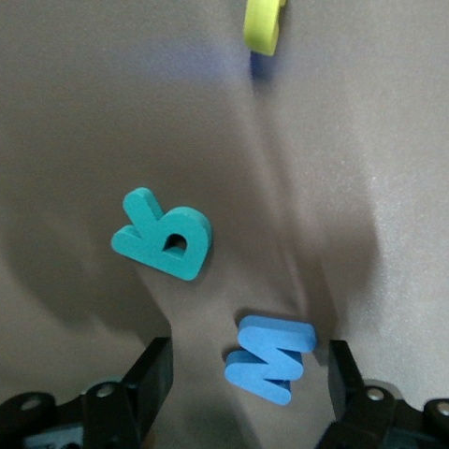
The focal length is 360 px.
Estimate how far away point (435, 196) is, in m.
0.131
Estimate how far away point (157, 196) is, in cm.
13.4
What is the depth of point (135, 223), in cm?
13.0
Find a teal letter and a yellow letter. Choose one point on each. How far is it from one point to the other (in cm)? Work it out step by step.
Teal letter: at (165, 235), depth ~ 13.2 cm
Yellow letter: at (262, 24), depth ~ 9.6 cm
Difference across the image ~ 6.7 cm
Depth difference = 13.2 - 9.6 = 3.6 cm
Straight-line distance = sqrt(difference across the image**2 + depth difference**2) = sqrt(6.7**2 + 3.6**2) = 7.6 cm
